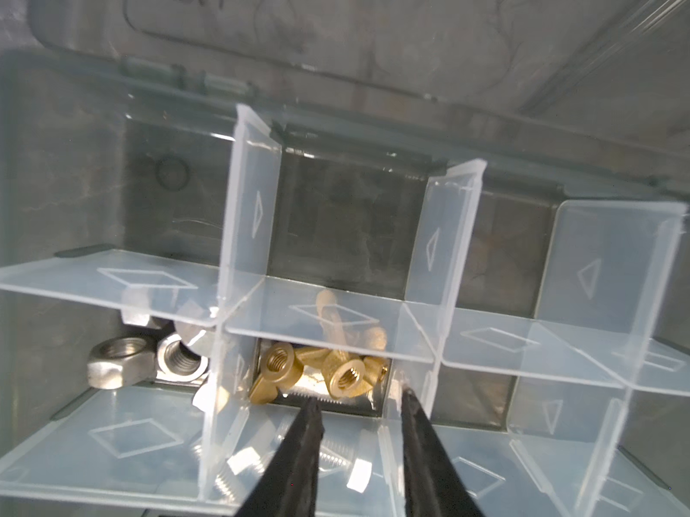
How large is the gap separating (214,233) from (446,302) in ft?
0.36

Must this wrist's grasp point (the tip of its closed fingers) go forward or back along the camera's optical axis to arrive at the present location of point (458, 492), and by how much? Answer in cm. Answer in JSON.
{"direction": "back", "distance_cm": 3.5}

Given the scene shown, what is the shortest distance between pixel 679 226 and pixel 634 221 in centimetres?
1.4

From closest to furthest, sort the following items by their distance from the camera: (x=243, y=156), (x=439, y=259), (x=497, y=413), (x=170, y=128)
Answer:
(x=243, y=156) < (x=439, y=259) < (x=170, y=128) < (x=497, y=413)

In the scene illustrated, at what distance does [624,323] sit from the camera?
0.351 ft

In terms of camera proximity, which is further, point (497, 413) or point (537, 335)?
point (497, 413)

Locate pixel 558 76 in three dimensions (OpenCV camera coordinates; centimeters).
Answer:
(10.5, -8.3, 13.8)

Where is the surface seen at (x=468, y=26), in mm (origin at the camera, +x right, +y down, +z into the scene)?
(58, -102, 133)

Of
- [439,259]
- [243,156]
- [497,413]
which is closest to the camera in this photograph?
[243,156]

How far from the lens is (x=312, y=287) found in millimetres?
148

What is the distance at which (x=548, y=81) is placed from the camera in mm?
138

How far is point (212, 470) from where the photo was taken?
0.367 feet

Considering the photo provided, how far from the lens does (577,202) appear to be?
5.28 inches

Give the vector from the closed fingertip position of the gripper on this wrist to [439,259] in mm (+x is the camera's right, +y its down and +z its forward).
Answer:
(28, -49, 16)

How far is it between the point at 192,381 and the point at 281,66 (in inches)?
5.79

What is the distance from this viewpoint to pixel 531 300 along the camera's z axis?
0.510 feet

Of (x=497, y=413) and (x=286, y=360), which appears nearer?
(x=286, y=360)

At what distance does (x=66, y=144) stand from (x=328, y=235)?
0.13 meters

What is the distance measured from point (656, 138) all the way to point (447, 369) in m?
0.16

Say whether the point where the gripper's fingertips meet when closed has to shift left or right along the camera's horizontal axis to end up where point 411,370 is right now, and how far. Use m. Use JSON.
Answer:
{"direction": "right", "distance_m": 0.020}

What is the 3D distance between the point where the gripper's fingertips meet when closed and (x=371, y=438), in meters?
0.07

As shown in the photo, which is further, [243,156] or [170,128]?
[170,128]

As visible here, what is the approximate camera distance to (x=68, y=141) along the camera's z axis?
0.14 meters

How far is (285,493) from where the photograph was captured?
0.06 metres

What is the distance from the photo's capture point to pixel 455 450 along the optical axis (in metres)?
0.15

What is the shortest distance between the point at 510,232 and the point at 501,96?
63 mm

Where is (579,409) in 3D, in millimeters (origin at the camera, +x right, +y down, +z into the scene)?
(100, 60, 122)
